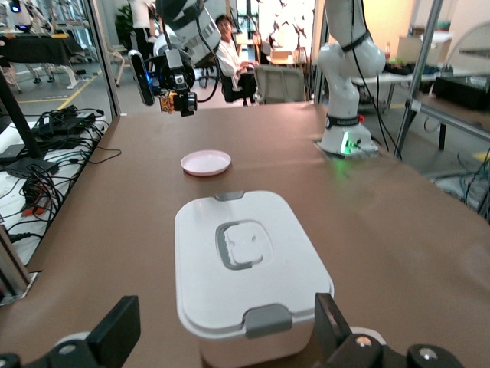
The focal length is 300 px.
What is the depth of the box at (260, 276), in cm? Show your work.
True size ~ 23.7 cm
Opposite edges: (176, 288), (324, 268)
Size in the image = sqrt((324 - 176)**2 + (288 - 268)**2) = 149 px
Distance = focal length * true size / size in the image = 300 * 23.7 / 149 = 47.7 cm
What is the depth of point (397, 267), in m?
0.678
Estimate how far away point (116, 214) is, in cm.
86.6
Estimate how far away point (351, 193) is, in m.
0.945
